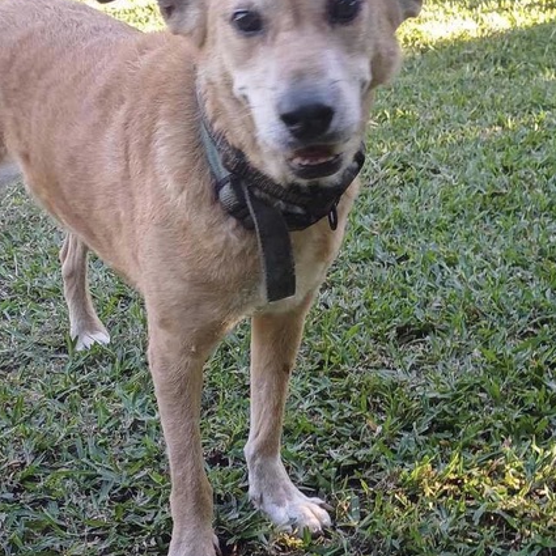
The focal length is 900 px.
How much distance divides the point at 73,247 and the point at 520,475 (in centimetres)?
181

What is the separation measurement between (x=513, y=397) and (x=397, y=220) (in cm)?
134

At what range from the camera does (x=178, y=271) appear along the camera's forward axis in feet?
7.44

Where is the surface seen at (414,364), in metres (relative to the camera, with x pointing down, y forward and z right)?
(0.30, 3.17, 0.48)

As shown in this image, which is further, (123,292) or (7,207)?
(7,207)

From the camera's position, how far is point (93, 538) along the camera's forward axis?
2632 mm

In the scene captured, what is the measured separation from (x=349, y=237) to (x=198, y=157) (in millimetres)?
1787

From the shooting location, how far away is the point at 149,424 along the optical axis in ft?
10.1

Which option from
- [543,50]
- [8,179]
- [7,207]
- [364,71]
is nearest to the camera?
[364,71]

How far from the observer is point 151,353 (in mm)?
2415

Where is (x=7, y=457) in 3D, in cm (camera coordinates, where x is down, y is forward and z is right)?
(55, 296, -84)

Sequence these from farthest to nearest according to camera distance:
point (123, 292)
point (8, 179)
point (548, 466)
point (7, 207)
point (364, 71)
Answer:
point (7, 207)
point (123, 292)
point (8, 179)
point (548, 466)
point (364, 71)

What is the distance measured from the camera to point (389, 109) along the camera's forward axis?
5.39 meters

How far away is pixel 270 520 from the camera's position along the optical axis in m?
2.63

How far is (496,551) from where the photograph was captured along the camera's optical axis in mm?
2410

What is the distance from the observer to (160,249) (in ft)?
7.51

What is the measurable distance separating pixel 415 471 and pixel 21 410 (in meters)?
1.35

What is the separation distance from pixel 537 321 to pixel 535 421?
580mm

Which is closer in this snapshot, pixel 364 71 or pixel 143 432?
pixel 364 71

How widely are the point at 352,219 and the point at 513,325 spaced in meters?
1.12

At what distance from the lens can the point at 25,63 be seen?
2.90 meters

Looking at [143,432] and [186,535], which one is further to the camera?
[143,432]

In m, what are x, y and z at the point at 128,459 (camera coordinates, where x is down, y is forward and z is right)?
(0.56, 2.91, -0.46)
